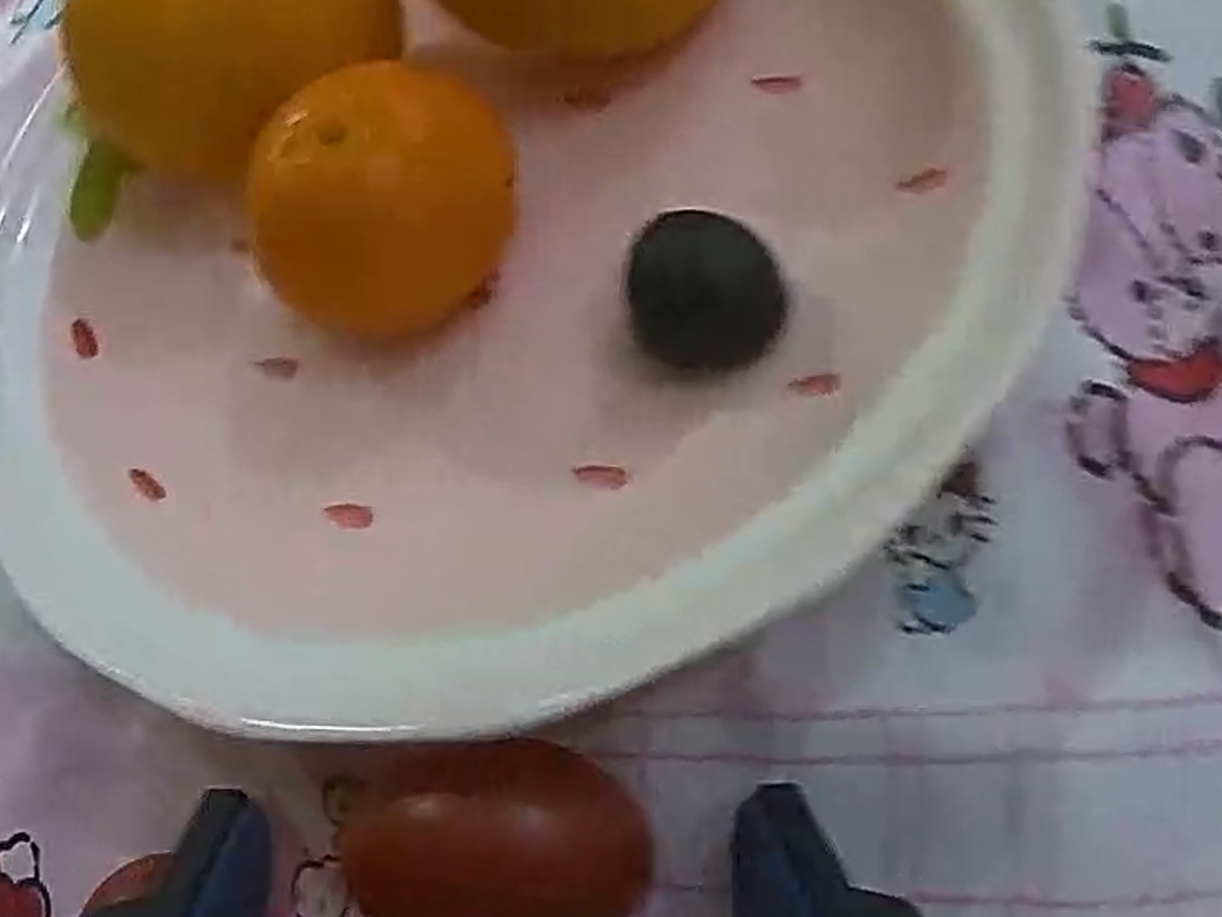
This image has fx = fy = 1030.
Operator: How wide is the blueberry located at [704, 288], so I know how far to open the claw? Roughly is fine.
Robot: roughly 1 inch
